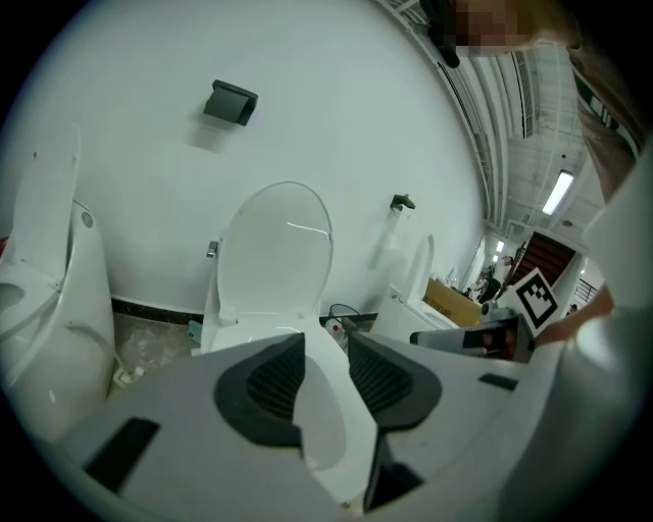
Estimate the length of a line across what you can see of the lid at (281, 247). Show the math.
Actual span: about 33.9 cm
Edges: (220, 247), (332, 247)
Span in the image = 332 - 220 = 112 px
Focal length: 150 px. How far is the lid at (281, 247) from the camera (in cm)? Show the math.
Distance = focal length * actual span / span in the image = 150 * 33.9 / 112 = 45.4 cm
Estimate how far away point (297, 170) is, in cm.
63.2
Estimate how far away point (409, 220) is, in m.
1.17
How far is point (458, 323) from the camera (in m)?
1.09
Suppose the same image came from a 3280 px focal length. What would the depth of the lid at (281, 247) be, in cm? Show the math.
Distance = focal length * actual span / span in the image = 3280 * 33.9 / 112 = 992.8 cm
